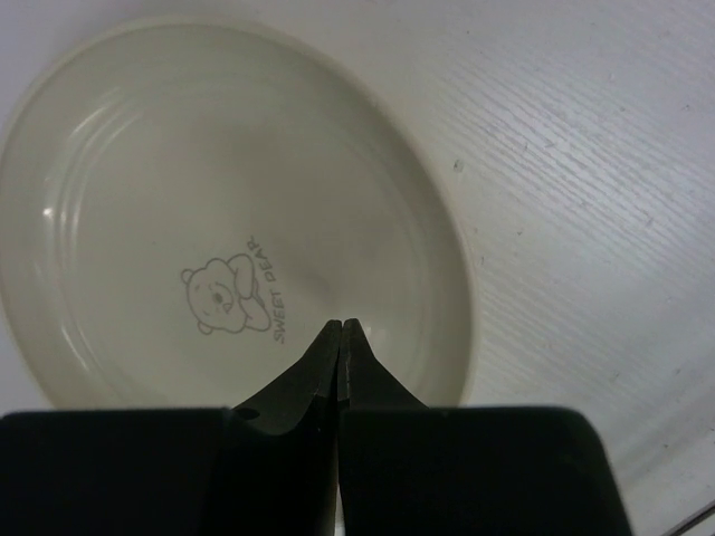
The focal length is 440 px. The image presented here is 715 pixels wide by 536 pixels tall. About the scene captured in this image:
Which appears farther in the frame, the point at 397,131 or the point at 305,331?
the point at 305,331

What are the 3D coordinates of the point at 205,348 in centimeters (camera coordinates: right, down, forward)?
(-6.8, 3.4, 19.4)

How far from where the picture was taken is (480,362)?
20.1 centimetres

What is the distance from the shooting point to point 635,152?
168mm

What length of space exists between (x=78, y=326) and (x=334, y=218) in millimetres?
128

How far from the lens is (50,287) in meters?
0.190

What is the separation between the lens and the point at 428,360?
0.188 metres

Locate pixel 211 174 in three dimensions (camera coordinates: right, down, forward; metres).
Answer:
(-0.057, -0.037, 0.171)

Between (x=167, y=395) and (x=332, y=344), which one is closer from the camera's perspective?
(x=332, y=344)

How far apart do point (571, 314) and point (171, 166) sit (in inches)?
6.94

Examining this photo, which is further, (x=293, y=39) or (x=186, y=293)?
(x=186, y=293)

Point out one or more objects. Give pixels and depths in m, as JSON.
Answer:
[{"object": "cream-yellow plate", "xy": [168, 201], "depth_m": 0.176}]

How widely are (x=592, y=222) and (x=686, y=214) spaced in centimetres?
3.6

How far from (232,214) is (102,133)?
0.060 meters

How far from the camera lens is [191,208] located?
0.176 m

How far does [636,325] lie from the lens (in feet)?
0.616

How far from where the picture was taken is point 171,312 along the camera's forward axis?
0.628 feet

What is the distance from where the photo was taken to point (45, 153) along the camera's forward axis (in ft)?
0.567
